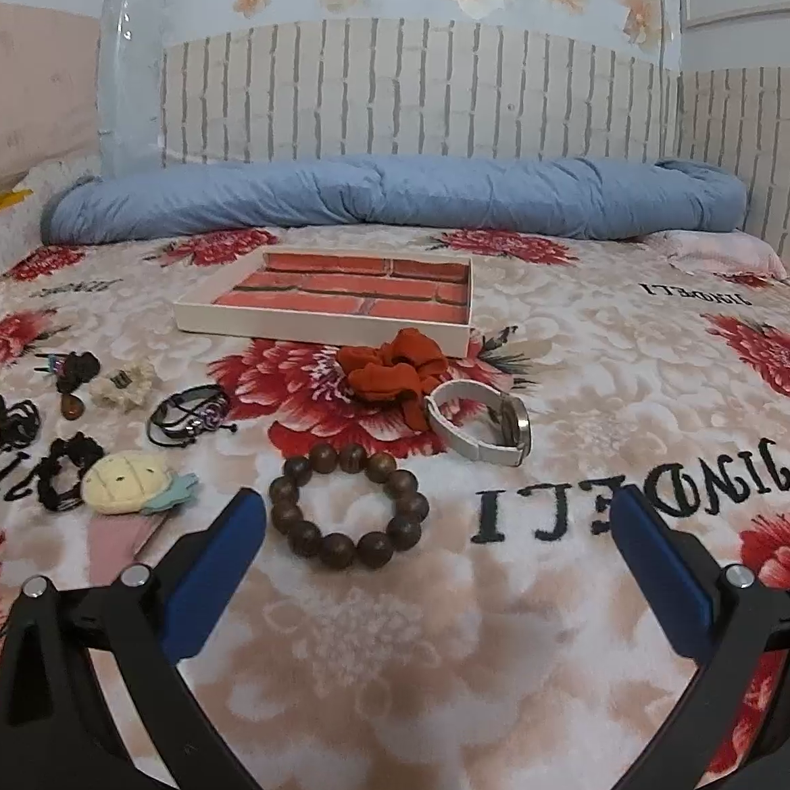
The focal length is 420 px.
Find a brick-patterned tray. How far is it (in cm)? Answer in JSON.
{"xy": [308, 295], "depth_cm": 50.9}
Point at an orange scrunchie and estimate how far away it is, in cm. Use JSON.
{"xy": [406, 365], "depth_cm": 30.9}
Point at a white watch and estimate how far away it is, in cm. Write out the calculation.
Position in the image: (507, 408)
Endpoints: (425, 404), (531, 439)
Apparent span = sqrt((531 - 425)^2 + (439 - 404)^2) = 112 px
True span: about 7.7 cm
Distance from the camera = focal length * true span / apparent span = 420 * 7.7 / 112 = 28.9 cm
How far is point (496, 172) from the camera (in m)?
0.923
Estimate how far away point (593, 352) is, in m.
0.417
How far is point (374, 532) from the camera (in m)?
0.200
